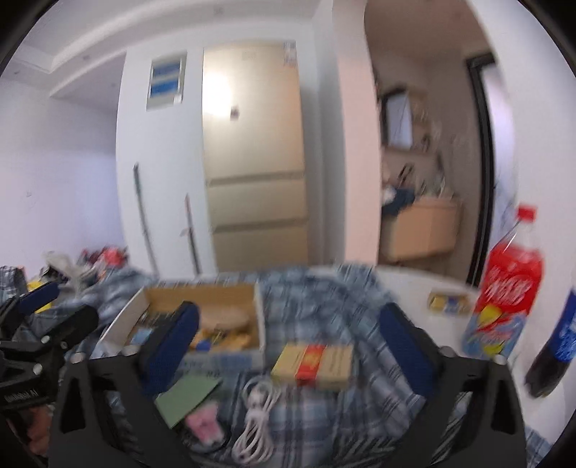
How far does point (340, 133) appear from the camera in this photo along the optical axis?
1.212 meters

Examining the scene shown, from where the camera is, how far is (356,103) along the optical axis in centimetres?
109.7

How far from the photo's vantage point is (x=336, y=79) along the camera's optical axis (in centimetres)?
109.0

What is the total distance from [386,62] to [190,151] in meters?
1.897

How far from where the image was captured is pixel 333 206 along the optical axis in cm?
148.9

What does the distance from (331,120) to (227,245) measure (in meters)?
1.054

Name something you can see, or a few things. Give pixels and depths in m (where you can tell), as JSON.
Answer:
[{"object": "cigarette pack", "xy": [313, 364], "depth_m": 0.226}, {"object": "dark cola bottle", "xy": [558, 342]}, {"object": "red soda bottle", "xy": [504, 299]}, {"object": "white table", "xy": [414, 284], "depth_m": 0.431}]

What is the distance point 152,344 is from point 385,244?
157.2 cm

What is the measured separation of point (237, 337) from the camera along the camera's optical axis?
0.283 m

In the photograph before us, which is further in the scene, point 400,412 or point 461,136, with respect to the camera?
point 461,136

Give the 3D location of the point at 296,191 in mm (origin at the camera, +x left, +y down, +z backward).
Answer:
(-51, -253, -1132)

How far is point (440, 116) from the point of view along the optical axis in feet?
4.901

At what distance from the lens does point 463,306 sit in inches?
11.60

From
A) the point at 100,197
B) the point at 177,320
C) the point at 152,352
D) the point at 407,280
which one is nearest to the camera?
the point at 152,352

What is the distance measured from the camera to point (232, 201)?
110.5 centimetres

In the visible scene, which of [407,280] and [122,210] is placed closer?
[407,280]

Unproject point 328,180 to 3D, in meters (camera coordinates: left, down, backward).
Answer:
(-0.298, -0.431, -1.536)

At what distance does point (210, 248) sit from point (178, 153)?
79.1 centimetres
